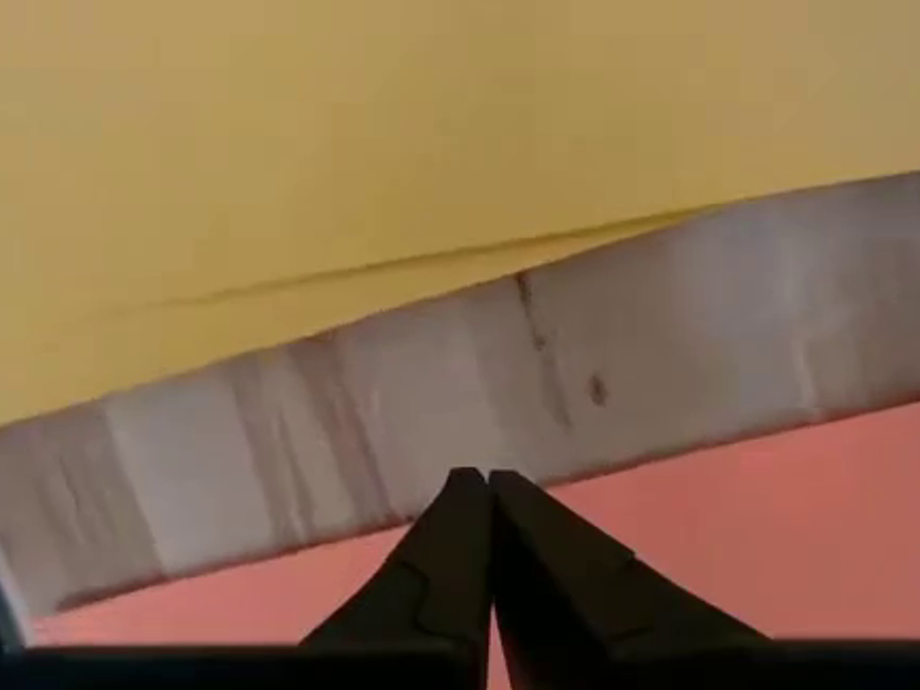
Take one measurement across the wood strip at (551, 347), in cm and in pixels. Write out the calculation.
True span ≈ 4.1 cm
Edges: (532, 270), (582, 474)
Apparent span = √((582 - 532)² + (474 - 270)²) = 210 px
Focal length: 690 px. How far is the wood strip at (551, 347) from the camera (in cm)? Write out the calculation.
Distance = focal length × true span / apparent span = 690 × 4.1 / 210 = 13.5 cm
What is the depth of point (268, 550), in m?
0.155
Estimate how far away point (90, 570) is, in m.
0.169
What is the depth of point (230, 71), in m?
0.131
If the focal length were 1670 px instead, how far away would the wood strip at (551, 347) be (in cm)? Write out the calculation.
Distance = focal length × true span / apparent span = 1670 × 4.1 / 210 = 32.6 cm
